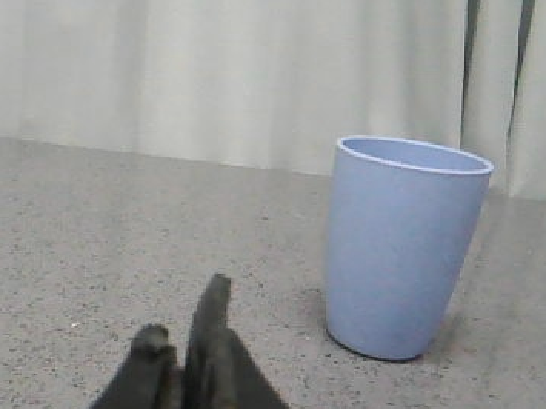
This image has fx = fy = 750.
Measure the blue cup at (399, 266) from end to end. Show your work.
Actual size ≈ 12.3 cm
Endpoints: (386, 359), (417, 141)
Apparent size = √((417 − 386)² + (359 − 141)²) = 220 px
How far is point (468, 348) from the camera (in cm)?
42.6
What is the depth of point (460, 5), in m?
0.741
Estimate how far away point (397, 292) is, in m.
0.379
